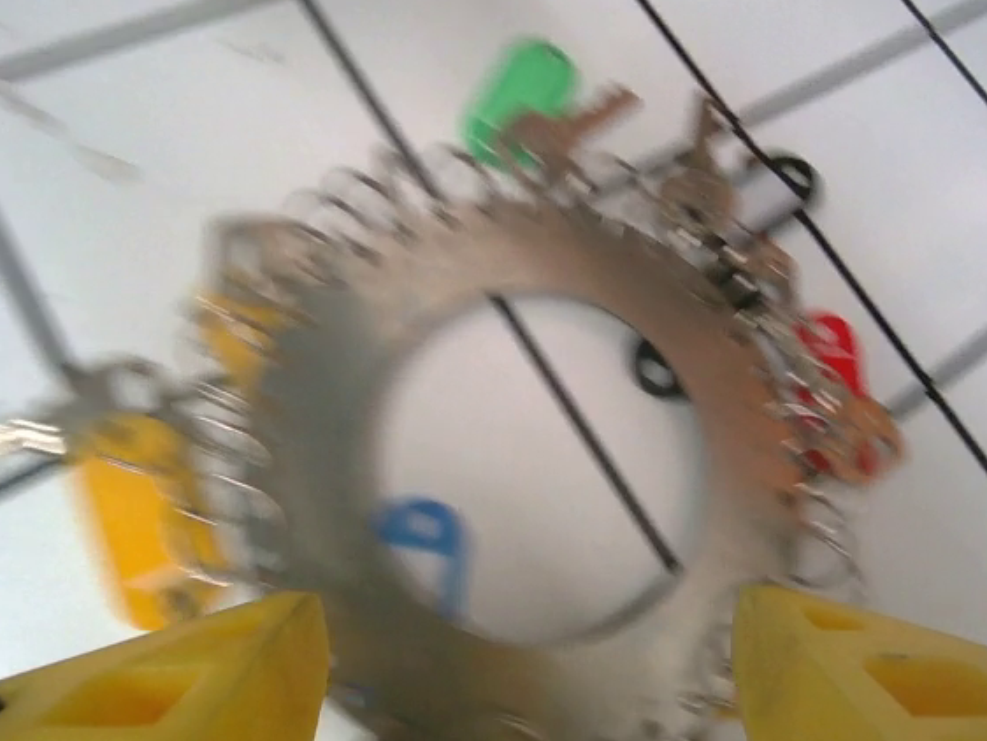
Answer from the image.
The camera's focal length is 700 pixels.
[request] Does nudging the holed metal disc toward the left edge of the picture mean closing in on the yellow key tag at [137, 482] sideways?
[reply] yes
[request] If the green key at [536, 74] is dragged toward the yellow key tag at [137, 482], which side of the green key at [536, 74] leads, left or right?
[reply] left
